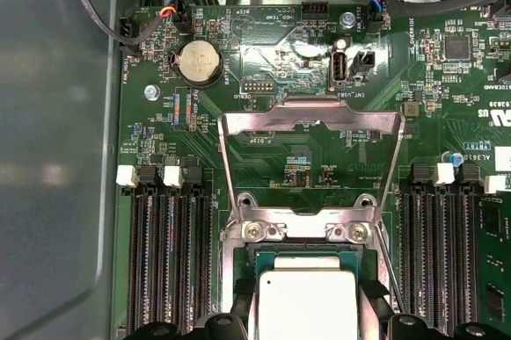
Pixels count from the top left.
Operator: Moving the motherboard seen at (470, 201) which way, right or left, would make it more off-centre in the picture?
Options: right | left
Robot: right
Operator: If this photo were flipped horizontally, which side would the green board seen at (436, 62) be on, left or right?
Options: left | right
Robot: left
